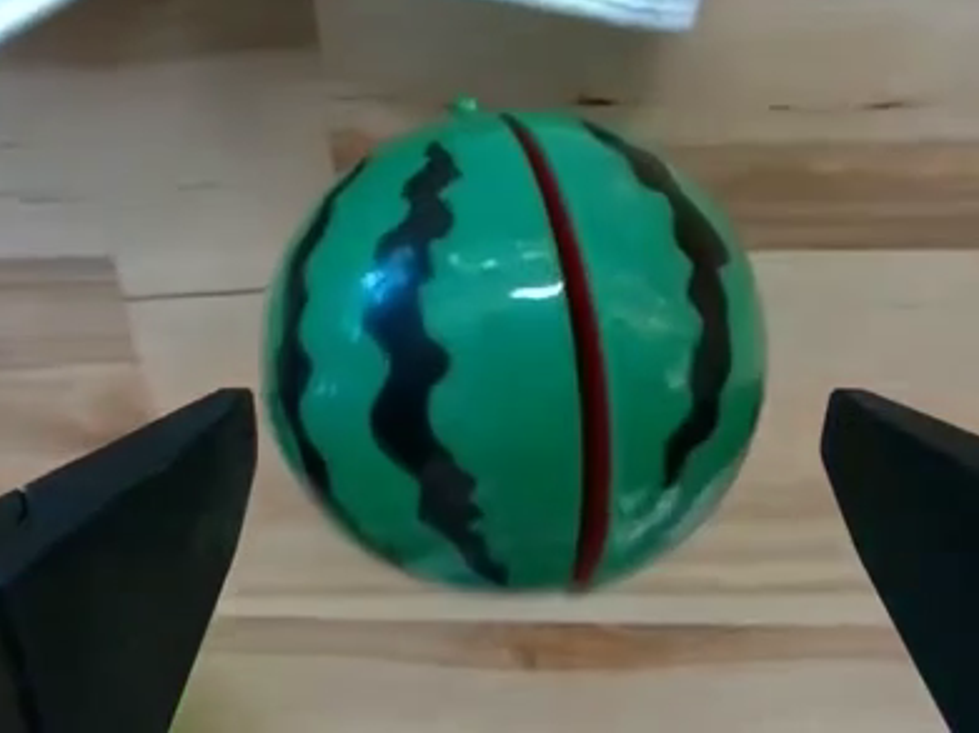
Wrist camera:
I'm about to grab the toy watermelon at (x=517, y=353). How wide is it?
Around 5.6 cm
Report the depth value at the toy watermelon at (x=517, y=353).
Around 7.9 cm
